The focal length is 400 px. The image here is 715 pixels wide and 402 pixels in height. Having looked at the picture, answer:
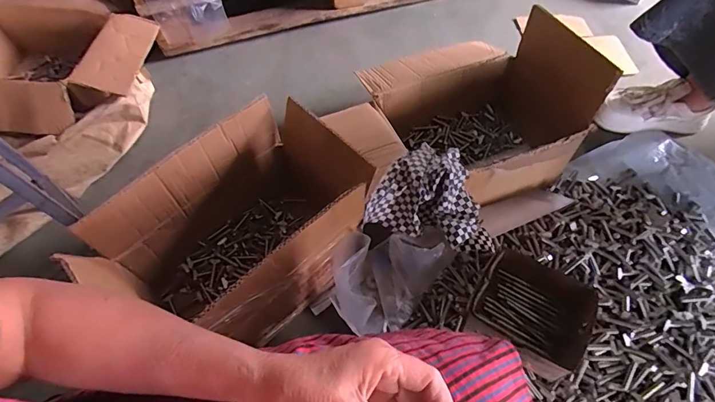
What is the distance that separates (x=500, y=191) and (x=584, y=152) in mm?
305

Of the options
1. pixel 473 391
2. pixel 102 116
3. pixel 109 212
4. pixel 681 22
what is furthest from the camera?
pixel 102 116

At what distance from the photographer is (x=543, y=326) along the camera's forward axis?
619 mm

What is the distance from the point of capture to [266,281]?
53.0 centimetres

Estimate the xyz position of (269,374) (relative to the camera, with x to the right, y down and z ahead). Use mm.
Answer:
(-57, 113, 256)

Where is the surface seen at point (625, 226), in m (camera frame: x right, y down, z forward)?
(0.494, 0.047, 0.731)

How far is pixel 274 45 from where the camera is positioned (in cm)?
118.4

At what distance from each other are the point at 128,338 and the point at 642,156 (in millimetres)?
1064

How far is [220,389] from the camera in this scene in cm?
27.1

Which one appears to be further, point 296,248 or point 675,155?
point 675,155

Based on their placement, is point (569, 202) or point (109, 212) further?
point (569, 202)

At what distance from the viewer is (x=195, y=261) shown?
0.740 metres

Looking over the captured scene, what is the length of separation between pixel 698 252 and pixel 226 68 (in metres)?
1.176

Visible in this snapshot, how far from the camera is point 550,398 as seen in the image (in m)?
0.609

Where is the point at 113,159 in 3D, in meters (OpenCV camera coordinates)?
(-0.561, -0.095, 0.912)

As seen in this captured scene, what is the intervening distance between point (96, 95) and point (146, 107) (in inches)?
4.08

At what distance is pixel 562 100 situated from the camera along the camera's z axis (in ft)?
2.510

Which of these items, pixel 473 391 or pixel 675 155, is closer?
pixel 473 391

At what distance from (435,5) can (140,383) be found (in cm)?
124.7

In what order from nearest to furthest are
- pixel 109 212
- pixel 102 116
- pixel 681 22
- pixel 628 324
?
pixel 109 212 < pixel 628 324 < pixel 681 22 < pixel 102 116

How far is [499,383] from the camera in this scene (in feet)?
1.124

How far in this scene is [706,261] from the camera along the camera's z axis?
72.2 centimetres

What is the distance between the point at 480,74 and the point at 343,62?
47.7 centimetres
